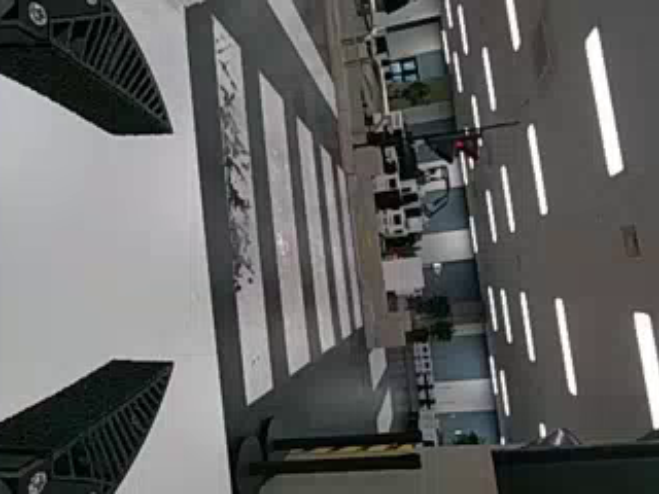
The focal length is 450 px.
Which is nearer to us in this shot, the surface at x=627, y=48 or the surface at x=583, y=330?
the surface at x=627, y=48
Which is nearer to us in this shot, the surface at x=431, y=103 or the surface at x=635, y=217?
the surface at x=635, y=217
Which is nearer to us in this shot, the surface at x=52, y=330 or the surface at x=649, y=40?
the surface at x=52, y=330
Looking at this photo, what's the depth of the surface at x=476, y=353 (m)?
13.70 meters
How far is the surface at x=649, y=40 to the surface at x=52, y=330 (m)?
3.87 meters
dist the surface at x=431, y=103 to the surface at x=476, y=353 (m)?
7.68 meters
